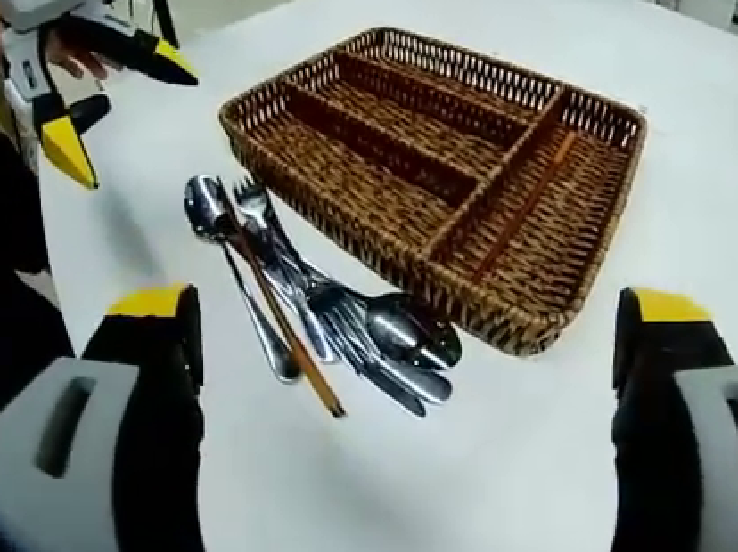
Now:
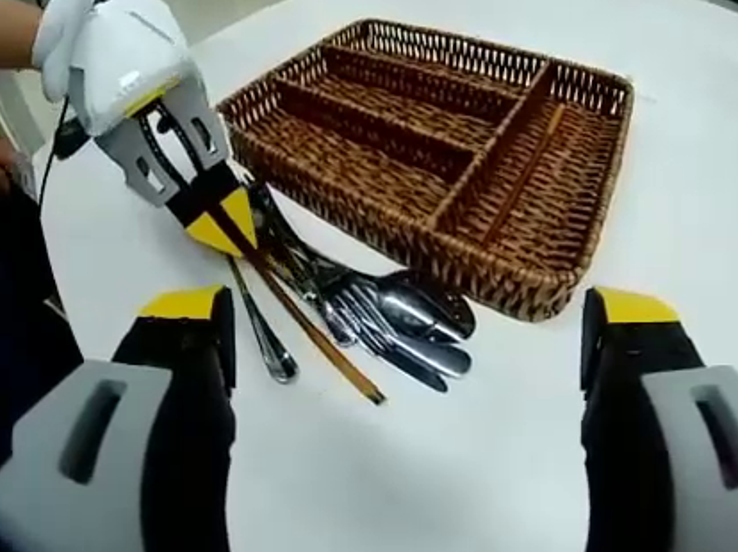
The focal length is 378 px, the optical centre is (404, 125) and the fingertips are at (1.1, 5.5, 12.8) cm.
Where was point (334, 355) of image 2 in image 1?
[309, 368]
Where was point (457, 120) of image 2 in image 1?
[465, 140]
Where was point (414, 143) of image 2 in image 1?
[418, 162]
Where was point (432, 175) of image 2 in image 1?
[434, 196]
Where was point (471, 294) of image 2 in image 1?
[460, 323]
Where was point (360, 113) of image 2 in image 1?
[367, 126]
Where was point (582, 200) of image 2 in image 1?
[582, 235]
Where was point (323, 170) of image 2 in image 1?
[325, 180]
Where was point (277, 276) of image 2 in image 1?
[268, 283]
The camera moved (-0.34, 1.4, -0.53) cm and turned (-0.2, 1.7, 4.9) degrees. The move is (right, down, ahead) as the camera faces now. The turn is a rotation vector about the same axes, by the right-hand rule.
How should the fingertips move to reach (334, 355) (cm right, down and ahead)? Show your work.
Same point in image 1: (309, 368)
Lens distortion: too large to triangulate
Depth: about 20.3 cm
Right of the camera: about -4.4 cm
Down from the camera: about 14.6 cm
From the fingertips = (right, down, depth) - fingertips = (-4.4, 14.6, 20.3) - (1.1, 5.5, 12.8) = (-5.5, 9.1, 7.5) cm
If I closed now, would that point be between the fingertips? no
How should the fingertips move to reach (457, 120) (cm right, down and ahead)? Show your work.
Same point in image 1: (465, 140)
Lens distortion: small
Without the rotation = (465, 140) rotated by (0.2, -1.7, -4.9) degrees = (455, 134)
Parallax in y = 134 - 120 = 14 px
Pixels from centre = 134 - 125 = 9 px
Depth = (focal length * move down - pixels from centre * move ahead) / parallax = (378 * 1.4 - 9 * (-0.53)) / 14 = (529.2 - (-4.77)) / 14 = 533.97 / 14 = 38.1 cm
Right of the camera = (x - centre x) * depth / focal length = (457 - 404) * 38.1 / 378 = 5.3 cm
Down from the camera = (y - centre y) * depth / focal length = (120 - 125) * 38.1 / 378 = -0.5 cm
From the fingertips = (right, down, depth) - fingertips = (5.3, -0.5, 38.1) - (1.1, 5.5, 12.8) = (4.2, -6.0, 25.3) cm
If I closed now, would that point be between the fingertips? no
